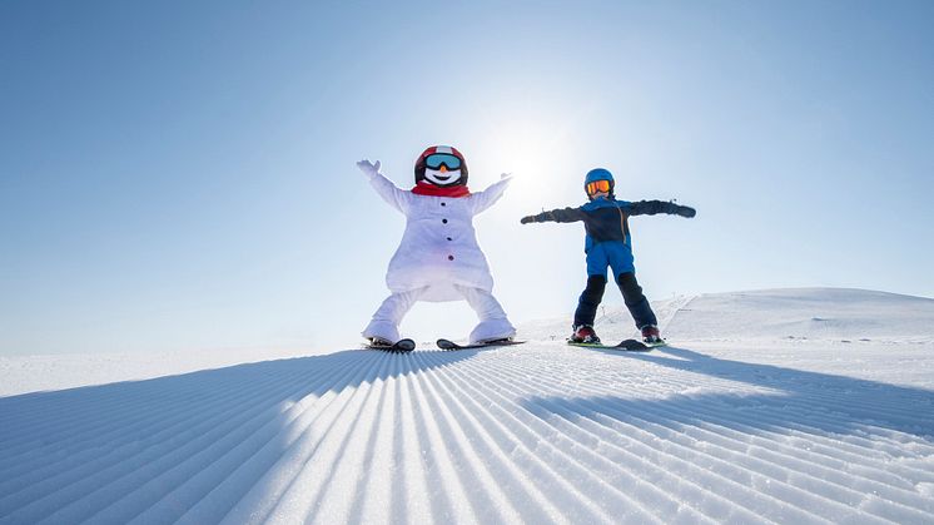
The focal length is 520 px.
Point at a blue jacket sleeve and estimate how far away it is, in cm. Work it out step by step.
Location: (655, 208)
Edges: (622, 207), (692, 209)
Size in pixels = √((692 − 622)² + (209 − 207)²) = 70 px
Actual size ≈ 53.8 cm
Distance from the camera = focal length × actual size ÷ size in pixels = 520 × 53.8 ÷ 70 = 399.7 cm
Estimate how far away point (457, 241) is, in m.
4.04
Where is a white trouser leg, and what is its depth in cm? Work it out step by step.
Location: (391, 315)
Edges: (369, 337), (418, 288)
Size in pixels = √((418 − 369)² + (337 − 288)²) = 69 px
Actual size ≈ 50.9 cm
Distance from the camera = focal length × actual size ÷ size in pixels = 520 × 50.9 ÷ 69 = 383.6 cm
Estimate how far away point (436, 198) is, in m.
4.12
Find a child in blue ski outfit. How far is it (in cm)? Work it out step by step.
Location: (610, 252)
Edges: (599, 341), (601, 168)
Size in pixels = √((601 − 599)² + (341 − 168)²) = 173 px
Actual size ≈ 128.0 cm
Distance from the camera = focal length × actual size ÷ size in pixels = 520 × 128.0 ÷ 173 = 384.7 cm
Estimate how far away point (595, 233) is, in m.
3.89
